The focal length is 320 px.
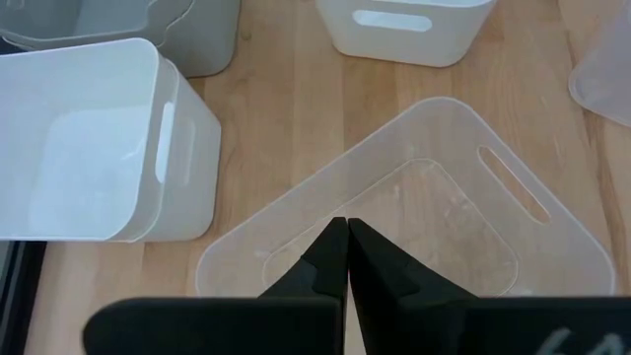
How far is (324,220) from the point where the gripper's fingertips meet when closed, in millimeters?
160

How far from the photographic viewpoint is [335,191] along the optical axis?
0.273 meters

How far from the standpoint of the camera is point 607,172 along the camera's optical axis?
0.769ft

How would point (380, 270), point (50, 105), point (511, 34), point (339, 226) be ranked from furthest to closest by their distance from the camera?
point (50, 105)
point (511, 34)
point (339, 226)
point (380, 270)

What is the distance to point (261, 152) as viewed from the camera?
0.296m

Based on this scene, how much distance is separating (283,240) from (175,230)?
0.085 metres

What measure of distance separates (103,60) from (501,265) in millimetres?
334

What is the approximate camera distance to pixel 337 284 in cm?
6.4

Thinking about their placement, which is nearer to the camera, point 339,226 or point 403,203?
point 339,226

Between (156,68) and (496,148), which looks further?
(496,148)

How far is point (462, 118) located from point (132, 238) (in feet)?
0.861

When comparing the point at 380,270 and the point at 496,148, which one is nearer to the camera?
the point at 380,270

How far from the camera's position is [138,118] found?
0.315m

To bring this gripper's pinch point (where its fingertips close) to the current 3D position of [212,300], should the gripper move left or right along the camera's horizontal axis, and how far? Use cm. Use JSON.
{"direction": "left", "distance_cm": 2.2}

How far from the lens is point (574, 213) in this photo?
0.233m

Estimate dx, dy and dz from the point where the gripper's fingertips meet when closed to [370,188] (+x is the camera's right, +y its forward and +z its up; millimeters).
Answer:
(33, 158, 13)

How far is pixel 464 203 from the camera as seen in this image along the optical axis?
0.250 m

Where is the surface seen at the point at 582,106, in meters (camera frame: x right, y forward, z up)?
(0.208, 0.249, 0.058)

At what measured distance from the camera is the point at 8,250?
0.300 metres

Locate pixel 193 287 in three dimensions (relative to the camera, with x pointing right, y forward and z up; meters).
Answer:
(-0.109, 0.279, -0.093)

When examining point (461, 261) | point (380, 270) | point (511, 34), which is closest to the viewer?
point (380, 270)

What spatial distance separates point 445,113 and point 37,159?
0.383 metres

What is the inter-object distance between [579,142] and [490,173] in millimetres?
69

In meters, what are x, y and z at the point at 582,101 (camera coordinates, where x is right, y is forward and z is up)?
(0.209, 0.250, 0.063)

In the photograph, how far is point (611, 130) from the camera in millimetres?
241

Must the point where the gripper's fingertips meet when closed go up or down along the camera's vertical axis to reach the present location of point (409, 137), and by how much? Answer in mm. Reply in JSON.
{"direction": "up", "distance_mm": 56}

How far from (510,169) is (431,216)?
0.235 feet
